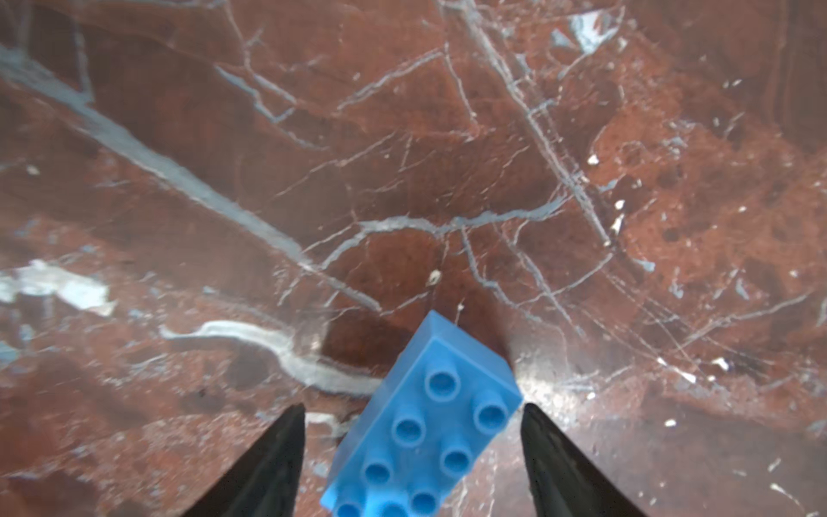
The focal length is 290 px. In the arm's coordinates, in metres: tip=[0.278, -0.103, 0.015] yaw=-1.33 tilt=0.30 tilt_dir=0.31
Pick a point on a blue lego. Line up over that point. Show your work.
Blue lego: at (425, 425)
Going straight down, the gripper lands at: (409, 425)
Gap right in the image ≈ 0.005 m
Gap up in the image ≈ 0.010 m
Image right, in the arm's axes = (cos(yaw), sin(yaw)) = (cos(-1.33), sin(-1.33)) = (0.238, -0.971)
Image up, in the arm's axes = (-sin(yaw), cos(yaw)) = (0.971, 0.238)
Move = gap right · image right + gap up · image up = 0.005 · (0.238, -0.971) + 0.010 · (0.971, 0.238) = (0.011, -0.002) m
Goal = tip + move = (0.278, -0.103) + (0.011, -0.002) = (0.289, -0.105) m
Length of the move = √(0.011² + (-0.002)²) = 0.011 m
Lined up to begin with (within 0.02 m)? 0.011 < 0.02, so yes
